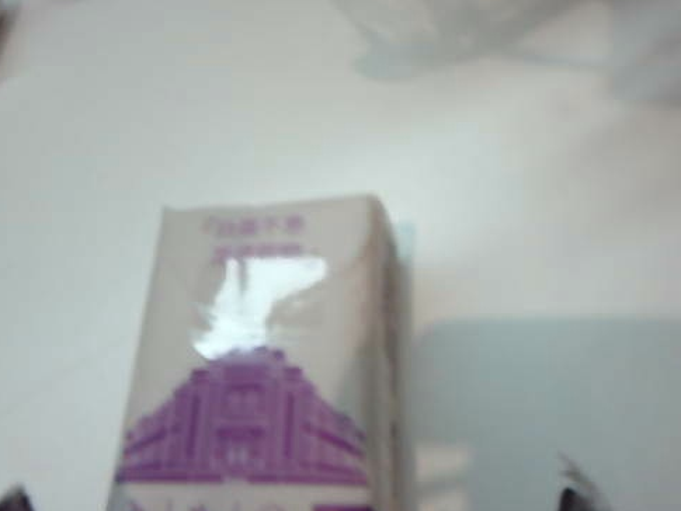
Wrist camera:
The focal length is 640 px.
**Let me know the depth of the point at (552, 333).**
approx. 14.9 cm

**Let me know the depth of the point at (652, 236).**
approx. 15.4 cm

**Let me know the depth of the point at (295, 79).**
approx. 20.1 cm

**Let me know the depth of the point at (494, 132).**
approx. 17.7 cm

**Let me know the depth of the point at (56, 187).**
approx. 20.2 cm

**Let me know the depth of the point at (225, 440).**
approx. 12.1 cm

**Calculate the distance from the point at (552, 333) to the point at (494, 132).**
approx. 6.0 cm

